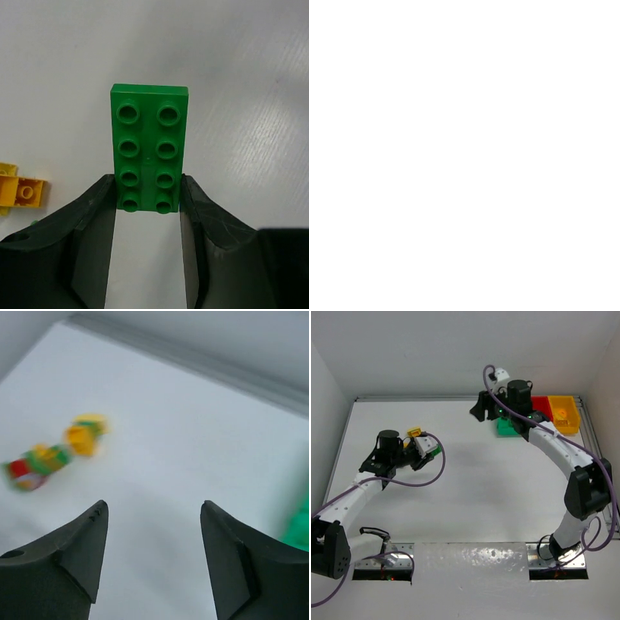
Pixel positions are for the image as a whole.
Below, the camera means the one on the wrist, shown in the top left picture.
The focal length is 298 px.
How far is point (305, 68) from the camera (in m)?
0.298
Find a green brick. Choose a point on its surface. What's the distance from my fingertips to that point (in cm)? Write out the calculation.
Where the fingertips would meet: pixel (146, 182), depth ~ 14.9 cm
Green brick: pixel (148, 135), depth ~ 12.6 cm
Forward = object depth - fingertip depth = 12.6 - 14.9 = -2.3 cm
Right of the fingertips ~ 0.2 cm
Down from the fingertips ~ -2.3 cm
Total distance = sqrt(forward**2 + right**2 + down**2) = sqrt((-2.3)**2 + 0.2**2 + (-2.3)**2) = 3.3 cm
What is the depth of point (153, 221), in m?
0.311
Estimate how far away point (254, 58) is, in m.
0.315
